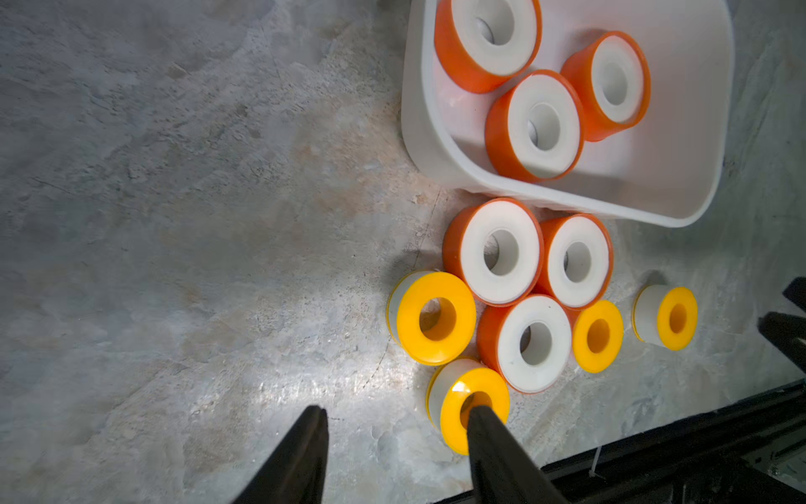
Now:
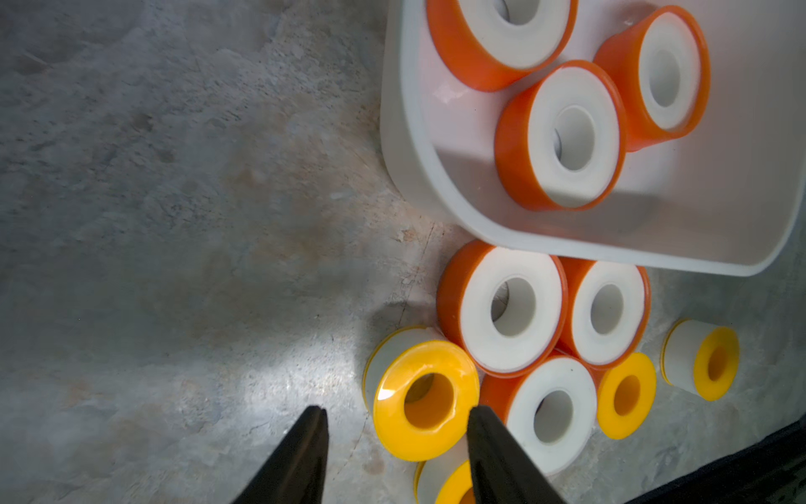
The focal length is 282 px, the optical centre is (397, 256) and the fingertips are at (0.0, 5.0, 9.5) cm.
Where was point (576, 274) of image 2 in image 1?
[550, 231]
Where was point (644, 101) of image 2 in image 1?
[597, 100]
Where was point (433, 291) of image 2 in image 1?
[439, 243]
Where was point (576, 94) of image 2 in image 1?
[543, 94]
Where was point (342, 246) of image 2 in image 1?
[372, 204]
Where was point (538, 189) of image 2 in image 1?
[517, 162]
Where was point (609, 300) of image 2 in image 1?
[580, 258]
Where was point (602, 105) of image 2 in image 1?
[564, 103]
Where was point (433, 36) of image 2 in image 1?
[438, 55]
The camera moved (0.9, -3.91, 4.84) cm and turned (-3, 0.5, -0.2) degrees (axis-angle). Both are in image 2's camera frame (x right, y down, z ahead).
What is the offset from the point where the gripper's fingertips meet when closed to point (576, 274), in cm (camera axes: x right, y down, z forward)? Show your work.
In image 1: (550, 231)
Lens distortion: small
Without the rotation = (550, 231) rotated by (3, -0.5, 0.2) degrees = (548, 217)
Disparity in y = 217 - 274 = -57 px
Pixels from centre = 217 - 256 = -39 px
Depth = (focal length * move down - pixels from centre * move ahead) / disparity = (282 * (-3.91) - (-39) * 4.84) / (-57) = (-1102.62 - (-188.76)) / (-57) = -913.86 / (-57) = 16.0 cm
Right of the camera = (x - centre x) * depth / focal length = (576 - 397) * 16.0 / 282 = 10.2 cm
Down from the camera = (y - centre y) * depth / focal length = (274 - 256) * 16.0 / 282 = 1.0 cm
Offset = (right, down, depth) - fingertips = (10.2, 1.0, 16.0) - (0.0, 5.0, 9.5) = (10.2, -4.0, 6.5) cm
Between the fingers? no
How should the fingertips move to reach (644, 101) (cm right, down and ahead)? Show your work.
In image 1: (597, 100)
Lens distortion: small
Without the rotation = (597, 100) rotated by (3, -0.5, 0.2) degrees = (600, 82)
Disparity in x = 600 - 644 = -44 px
Pixels from centre = 600 - 397 = 203 px
Depth = (focal length * move right - pixels from centre * move ahead) / disparity = (282 * 0.9 - 203 * 4.84) / (-44) = (253.8 - 982.52) / (-44) = -728.72 / (-44) = 16.6 cm
Right of the camera: about 14.6 cm
Down from the camera: about -8.6 cm
Offset = (right, down, depth) - fingertips = (14.6, -8.6, 16.6) - (0.0, 5.0, 9.5) = (14.6, -13.6, 7.1) cm
Between the fingers? no
